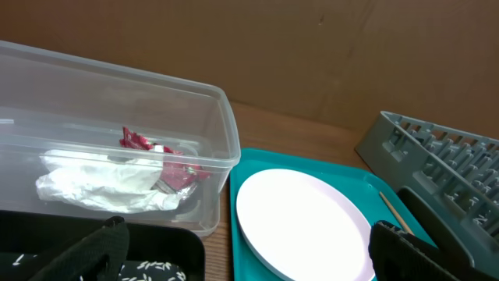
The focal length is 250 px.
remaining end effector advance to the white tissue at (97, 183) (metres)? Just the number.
0.133
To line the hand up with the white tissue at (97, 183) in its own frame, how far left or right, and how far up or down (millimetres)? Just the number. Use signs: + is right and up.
(-149, -74)
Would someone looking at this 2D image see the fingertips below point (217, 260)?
no
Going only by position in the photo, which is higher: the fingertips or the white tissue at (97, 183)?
the white tissue at (97, 183)
